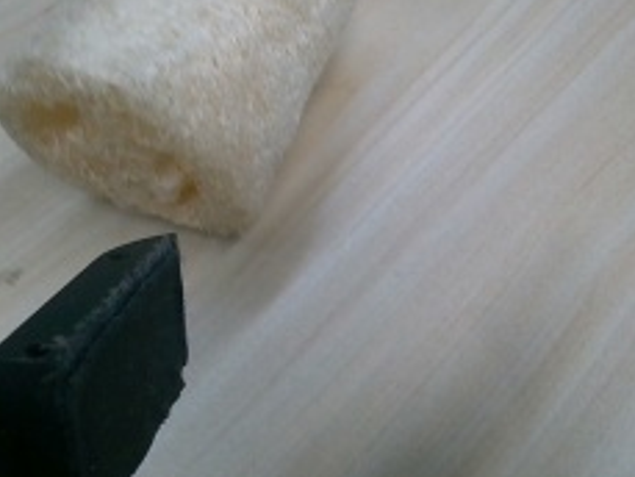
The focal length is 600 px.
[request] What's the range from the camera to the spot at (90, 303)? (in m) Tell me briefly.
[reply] Close to 0.076 metres.
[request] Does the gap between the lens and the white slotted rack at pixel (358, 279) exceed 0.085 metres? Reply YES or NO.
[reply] I don't see any white slotted rack in this image.
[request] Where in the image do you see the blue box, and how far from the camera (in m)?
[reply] I can't see the blue box here.
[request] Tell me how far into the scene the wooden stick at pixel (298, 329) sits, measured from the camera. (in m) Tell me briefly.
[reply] I can't find the wooden stick in this picture.
